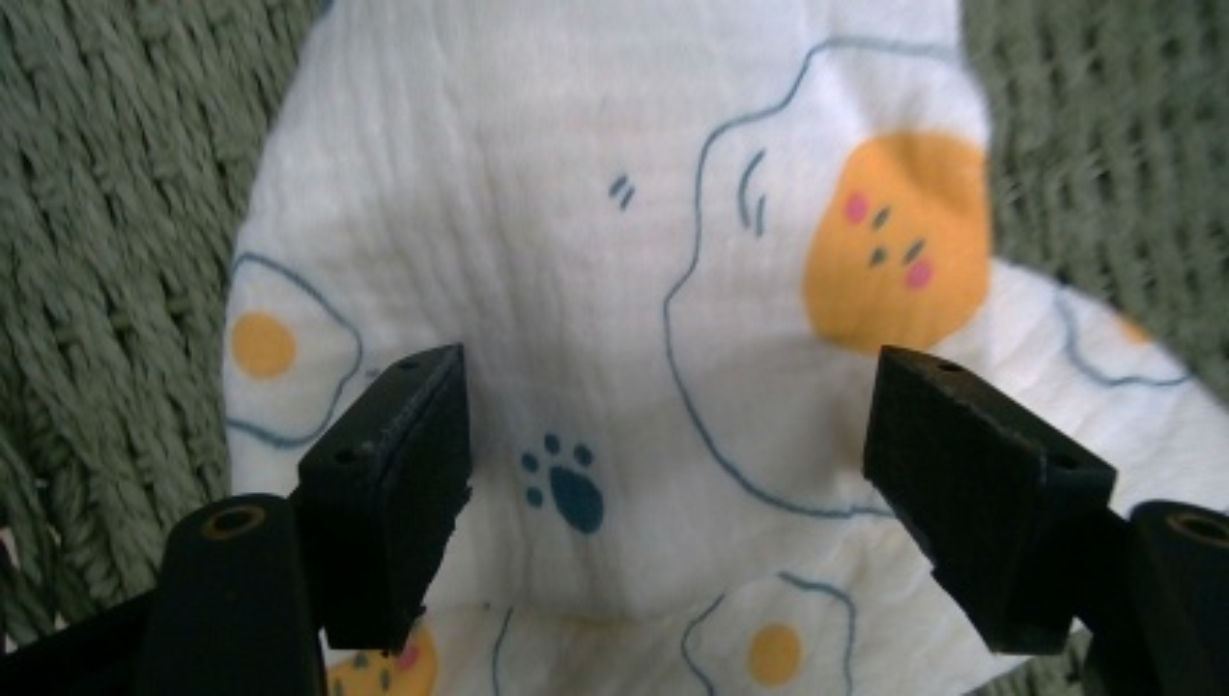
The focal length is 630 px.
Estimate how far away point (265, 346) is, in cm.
9.4
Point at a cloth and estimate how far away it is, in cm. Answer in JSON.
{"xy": [639, 195], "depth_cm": 9.0}
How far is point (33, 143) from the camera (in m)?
0.11
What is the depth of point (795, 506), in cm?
9.7
